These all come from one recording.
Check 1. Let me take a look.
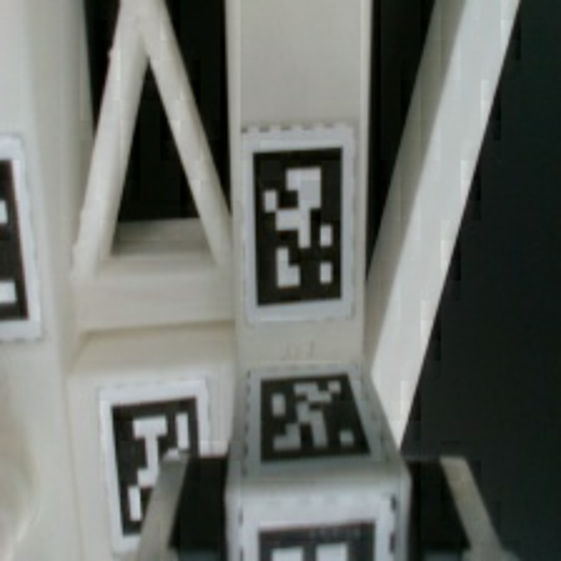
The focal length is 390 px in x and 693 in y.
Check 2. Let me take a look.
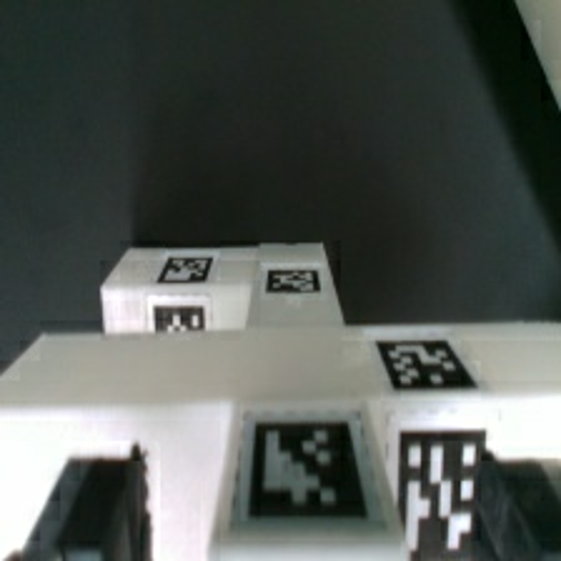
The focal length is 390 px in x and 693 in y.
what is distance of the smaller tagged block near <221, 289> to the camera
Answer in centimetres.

About 13.2 cm

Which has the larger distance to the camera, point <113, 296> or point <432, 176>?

Point <432, 176>

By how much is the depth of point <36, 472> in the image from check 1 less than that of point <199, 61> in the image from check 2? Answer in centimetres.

6.3 cm

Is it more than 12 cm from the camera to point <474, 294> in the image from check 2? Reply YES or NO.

YES

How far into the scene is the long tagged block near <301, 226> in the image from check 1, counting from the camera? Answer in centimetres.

About 10.3 cm

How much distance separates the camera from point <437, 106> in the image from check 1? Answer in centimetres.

About 15.6 cm

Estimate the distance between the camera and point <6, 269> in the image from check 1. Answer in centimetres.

About 10.2 cm

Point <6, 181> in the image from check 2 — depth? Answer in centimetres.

About 18.0 cm

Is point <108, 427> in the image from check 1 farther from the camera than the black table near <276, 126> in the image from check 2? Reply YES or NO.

NO

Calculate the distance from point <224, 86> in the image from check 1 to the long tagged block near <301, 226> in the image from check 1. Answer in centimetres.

About 8.4 cm

